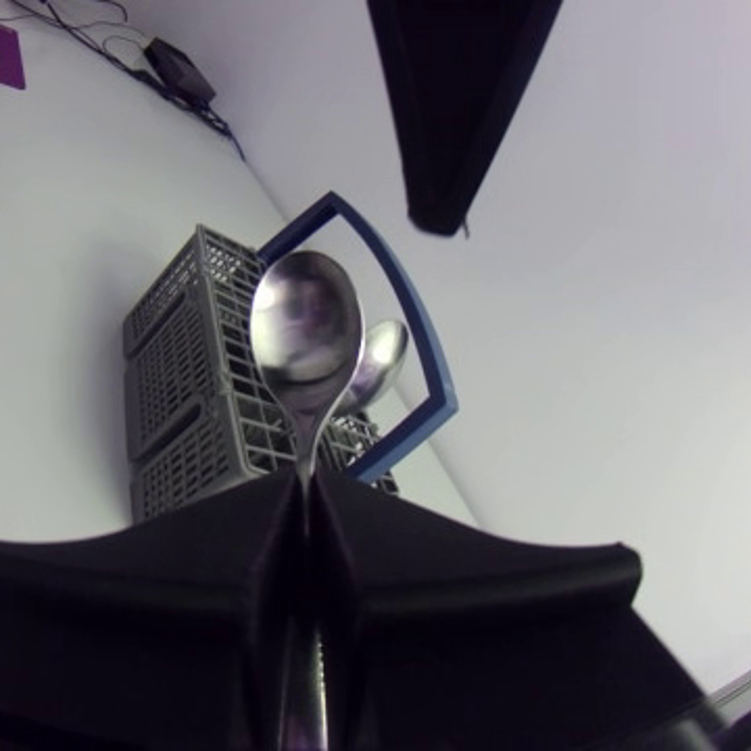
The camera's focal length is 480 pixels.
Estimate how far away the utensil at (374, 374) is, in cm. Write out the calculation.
Real size ≈ 5.2 cm
Edges: (360, 409), (395, 322)
Size in pixels = √((395 - 360)² + (409 - 322)²) = 94 px
Distance = focal length × real size / size in pixels = 480 × 5.2 / 94 = 26.6 cm
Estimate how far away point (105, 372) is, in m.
0.356
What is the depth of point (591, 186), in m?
0.650
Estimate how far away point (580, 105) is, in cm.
64.7
